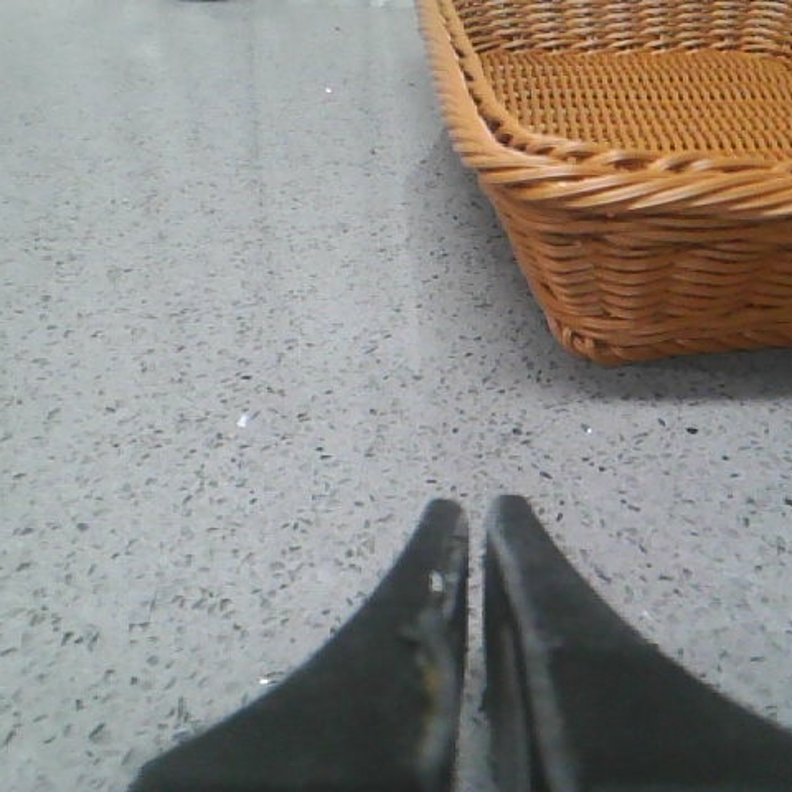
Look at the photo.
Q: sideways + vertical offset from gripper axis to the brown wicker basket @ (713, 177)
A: Move 5.1 centimeters right and 4.8 centimeters up.
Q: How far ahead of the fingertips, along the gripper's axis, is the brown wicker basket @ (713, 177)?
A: Roughly 7.4 centimeters.
